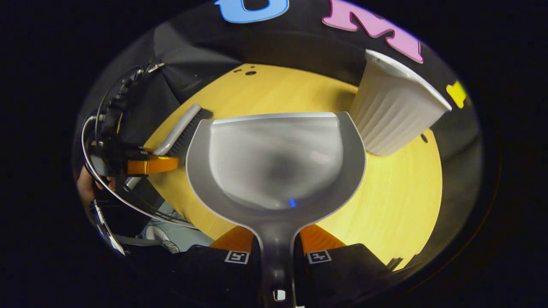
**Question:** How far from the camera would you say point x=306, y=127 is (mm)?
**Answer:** 161 millimeters

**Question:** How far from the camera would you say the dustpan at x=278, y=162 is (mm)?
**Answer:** 157 millimeters

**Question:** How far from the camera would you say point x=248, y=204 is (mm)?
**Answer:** 140 millimeters

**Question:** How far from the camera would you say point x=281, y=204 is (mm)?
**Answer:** 139 millimeters

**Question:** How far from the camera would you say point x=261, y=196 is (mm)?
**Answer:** 145 millimeters

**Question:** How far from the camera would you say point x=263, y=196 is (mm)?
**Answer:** 144 millimeters

